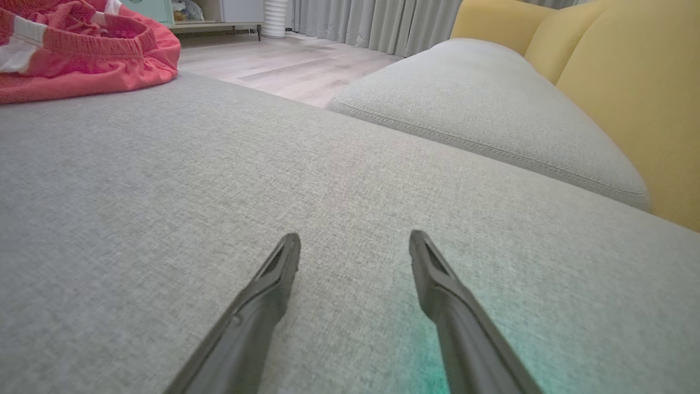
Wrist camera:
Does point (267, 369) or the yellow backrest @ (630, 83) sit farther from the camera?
The yellow backrest @ (630, 83)

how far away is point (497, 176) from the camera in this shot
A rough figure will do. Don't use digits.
Nine inches

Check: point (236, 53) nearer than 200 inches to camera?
Yes

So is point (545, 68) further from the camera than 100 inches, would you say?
No

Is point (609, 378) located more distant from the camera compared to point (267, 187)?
No

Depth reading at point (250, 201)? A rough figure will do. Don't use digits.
Six inches

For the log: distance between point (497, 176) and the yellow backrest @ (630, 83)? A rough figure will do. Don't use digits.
Twenty-nine inches

